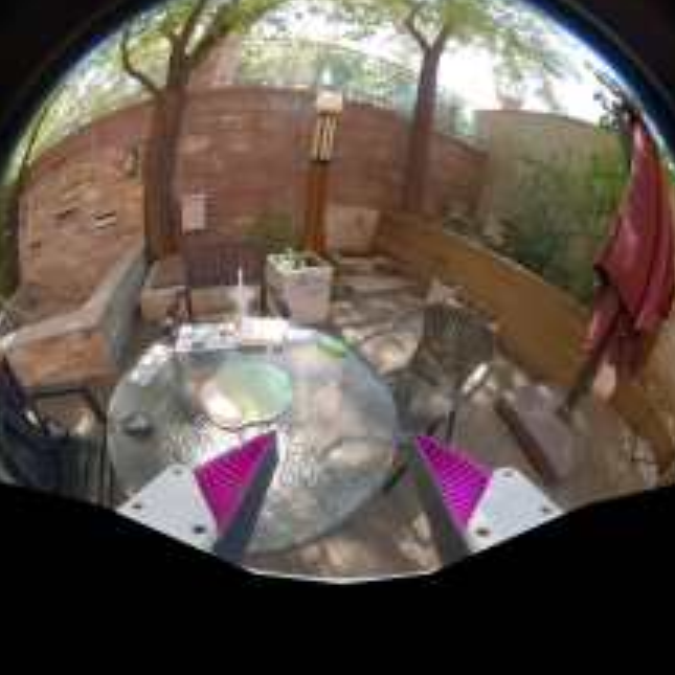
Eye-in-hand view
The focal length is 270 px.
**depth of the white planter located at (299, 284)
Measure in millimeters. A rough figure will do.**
around 2097 millimeters

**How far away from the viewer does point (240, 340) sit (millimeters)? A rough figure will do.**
around 831 millimeters

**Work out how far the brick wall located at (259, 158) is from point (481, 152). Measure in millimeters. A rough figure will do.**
around 4417 millimeters

